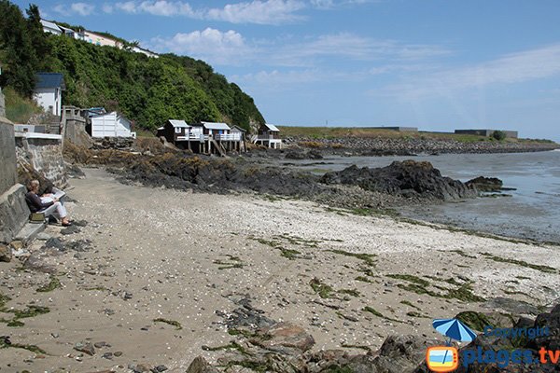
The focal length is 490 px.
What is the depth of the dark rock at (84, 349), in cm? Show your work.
Edges: (74, 346), (95, 353)
Actual size ≈ 24.7 cm
Apparent size = sqrt((95 - 74)^2 + (353 - 346)^2) = 22 px
Depth = focal length * actual size / apparent size = 490 * 24.7 / 22 = 550.1 cm
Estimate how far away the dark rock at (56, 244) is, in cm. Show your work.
Edges: (45, 244), (64, 247)
Actual size ≈ 39.4 cm
Apparent size = sqrt((64 - 45)^2 + (247 - 244)^2) = 19 px
Depth = focal length * actual size / apparent size = 490 * 39.4 / 19 = 1016.1 cm
